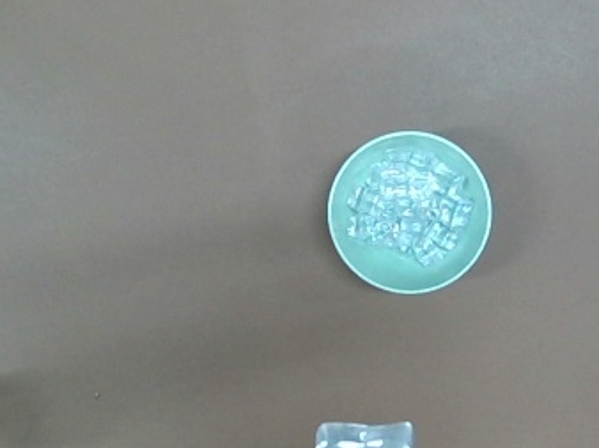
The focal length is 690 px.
Input: Range to pixel x=20, y=13 (inches)? Roughly is fine.
Output: 25 inches
Input: How far off is pixel x=504, y=392 from whoever took this picture (inches)? Roughly is fine.
Output: 24 inches
Input: Is pixel x=358, y=13 less than 14 inches away from where the picture was taken? (Y/N)
Output: N
Input: How far away from the viewer does pixel x=562, y=358 sit (inches)? Roughly is fine.
Output: 24 inches
Input: How far does pixel x=45, y=285 lie from the point of view of this shot (inches)? Roughly is fine.
Output: 27 inches
Input: Quick one: depth of pixel x=582, y=393 (inches)? Roughly is fine.
Output: 24 inches
Input: Depth of pixel x=147, y=229 from the viewer (inches)? Roughly is fine.
Output: 26 inches
